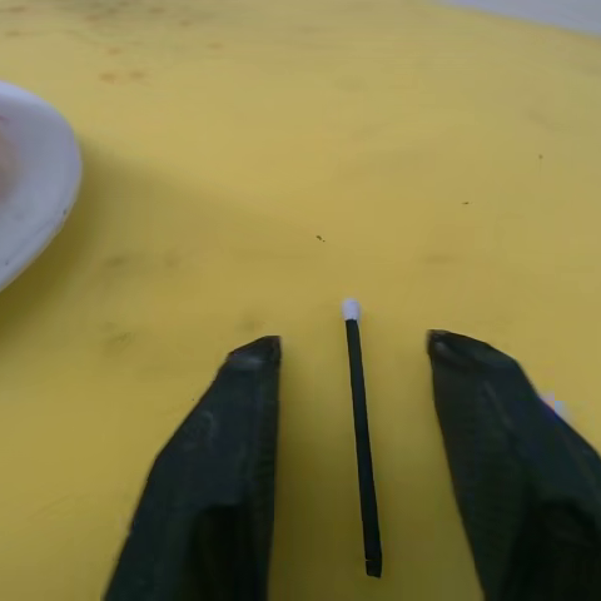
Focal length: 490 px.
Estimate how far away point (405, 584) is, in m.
0.077
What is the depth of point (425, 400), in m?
0.100
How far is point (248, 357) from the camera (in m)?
0.088
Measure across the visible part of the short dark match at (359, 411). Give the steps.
Real size ~ 5.8 cm
Edges: (350, 299), (374, 576)
Size in pixels = sqrt((374 - 350)**2 + (576 - 299)**2) = 278 px
